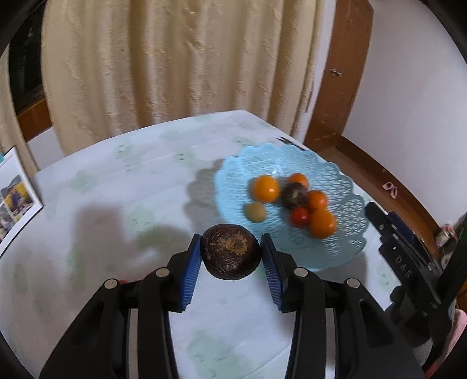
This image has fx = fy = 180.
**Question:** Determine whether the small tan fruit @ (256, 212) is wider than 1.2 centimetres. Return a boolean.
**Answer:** True

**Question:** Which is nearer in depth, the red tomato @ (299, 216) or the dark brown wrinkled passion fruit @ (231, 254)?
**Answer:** The dark brown wrinkled passion fruit.

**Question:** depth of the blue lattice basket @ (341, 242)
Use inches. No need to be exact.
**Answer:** Approx. 8 inches.

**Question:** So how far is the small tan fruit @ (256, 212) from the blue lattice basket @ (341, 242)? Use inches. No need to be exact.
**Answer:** Approx. 5 inches.

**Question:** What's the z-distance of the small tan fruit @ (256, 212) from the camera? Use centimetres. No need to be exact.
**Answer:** Approx. 23 centimetres.

